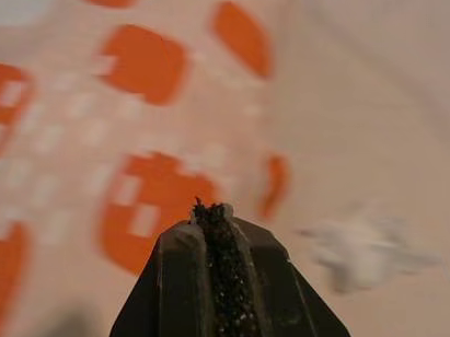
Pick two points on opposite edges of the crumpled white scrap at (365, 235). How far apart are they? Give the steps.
Actual span ≈ 6.2 cm
Endpoints: (357, 211), (381, 281)
Span in pixels = √((381 - 357)² + (281 - 211)²) = 74 px
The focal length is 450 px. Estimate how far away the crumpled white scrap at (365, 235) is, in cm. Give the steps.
Distance = focal length × actual span / span in pixels = 450 × 6.2 / 74 = 37.7 cm
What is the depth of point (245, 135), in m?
0.27
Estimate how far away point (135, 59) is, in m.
0.26
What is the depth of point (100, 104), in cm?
23.8
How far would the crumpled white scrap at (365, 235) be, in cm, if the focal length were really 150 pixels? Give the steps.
Distance = focal length × actual span / span in pixels = 150 × 6.2 / 74 = 12.6 cm
